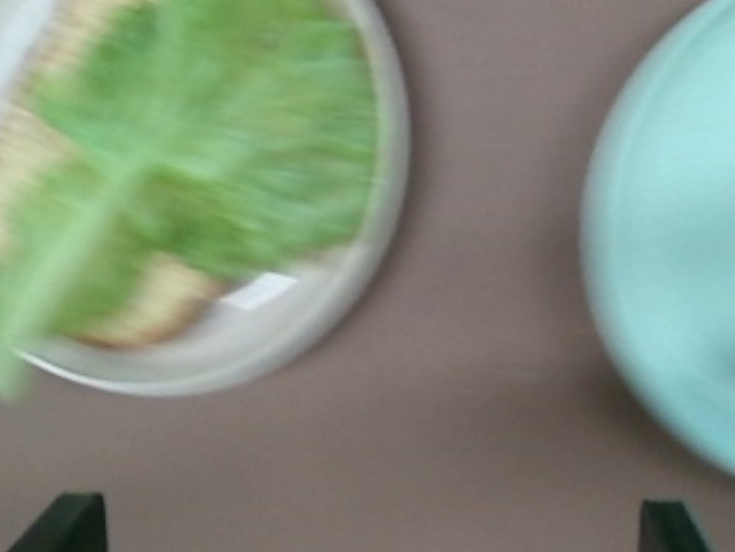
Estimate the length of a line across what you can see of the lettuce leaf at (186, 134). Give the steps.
True span ~ 13.7 cm
Opposite edges: (11, 218), (363, 51)
Span in the image = sqrt((363 - 11)**2 + (218 - 51)**2) = 390 px
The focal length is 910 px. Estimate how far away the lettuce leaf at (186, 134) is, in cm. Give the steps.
Depth = focal length * true span / span in the image = 910 * 13.7 / 390 = 32.0 cm
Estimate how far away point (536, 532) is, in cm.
36.0
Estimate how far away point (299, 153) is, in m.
0.323
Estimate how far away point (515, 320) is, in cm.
35.4
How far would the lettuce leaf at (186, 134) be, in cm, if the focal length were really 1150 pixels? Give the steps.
Depth = focal length * true span / span in the image = 1150 * 13.7 / 390 = 40.4 cm
